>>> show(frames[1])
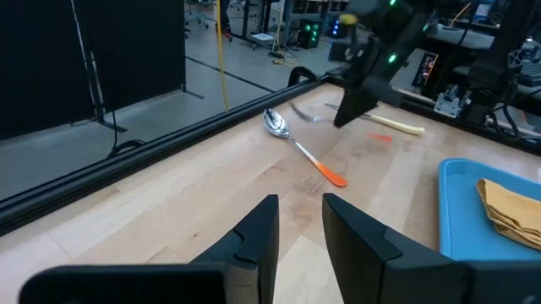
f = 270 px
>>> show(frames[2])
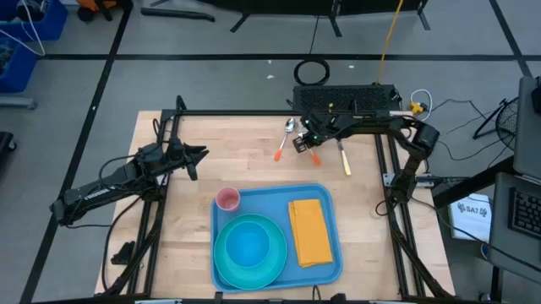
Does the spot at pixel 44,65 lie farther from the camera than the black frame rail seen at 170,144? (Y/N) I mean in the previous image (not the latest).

Y

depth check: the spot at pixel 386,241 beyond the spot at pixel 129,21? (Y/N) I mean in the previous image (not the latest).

N

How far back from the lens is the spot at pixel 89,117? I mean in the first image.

1924 millimeters

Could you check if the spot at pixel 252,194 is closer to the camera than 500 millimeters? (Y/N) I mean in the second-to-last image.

Y

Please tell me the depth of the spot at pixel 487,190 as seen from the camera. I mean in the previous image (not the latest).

401 millimeters

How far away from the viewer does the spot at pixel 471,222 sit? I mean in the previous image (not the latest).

367 millimeters

